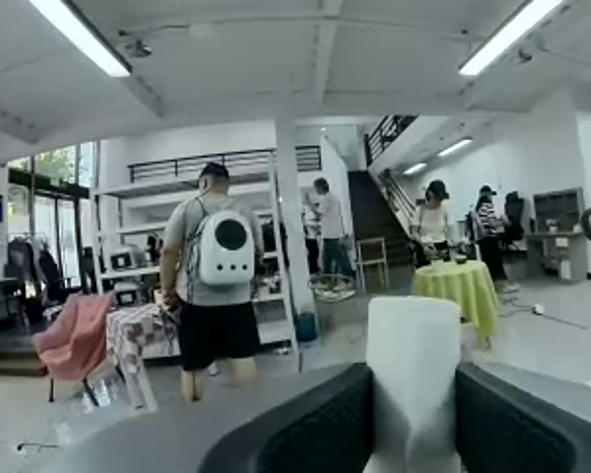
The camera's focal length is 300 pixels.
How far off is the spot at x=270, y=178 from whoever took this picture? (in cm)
~303.5cm
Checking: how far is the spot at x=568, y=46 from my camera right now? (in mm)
~1830mm
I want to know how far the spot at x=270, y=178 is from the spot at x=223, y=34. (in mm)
~1368mm
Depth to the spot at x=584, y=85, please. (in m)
~2.457m
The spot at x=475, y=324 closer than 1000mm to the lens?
No
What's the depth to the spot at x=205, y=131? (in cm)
~817.6cm
